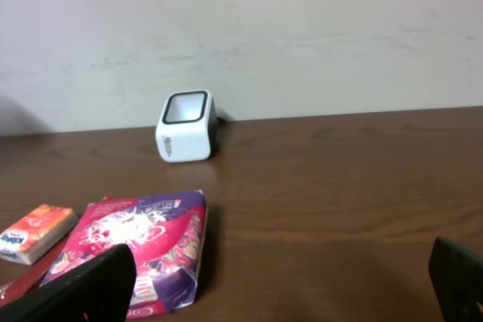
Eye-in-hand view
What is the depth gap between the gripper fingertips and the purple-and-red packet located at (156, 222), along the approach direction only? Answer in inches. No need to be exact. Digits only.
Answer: 6
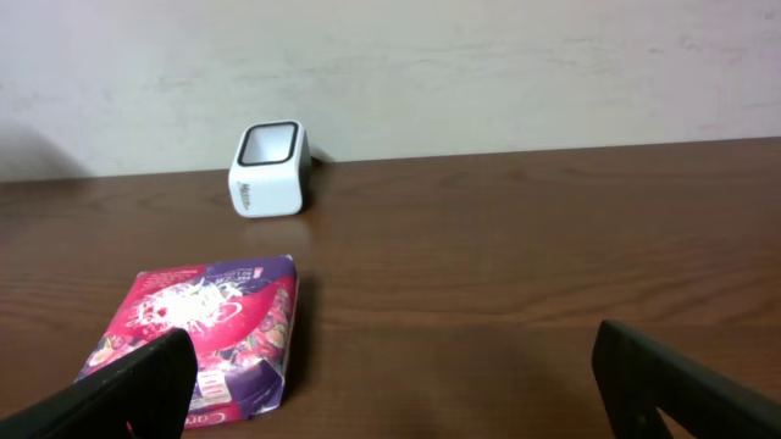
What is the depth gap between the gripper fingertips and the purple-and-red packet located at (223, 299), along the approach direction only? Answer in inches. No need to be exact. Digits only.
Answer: 6
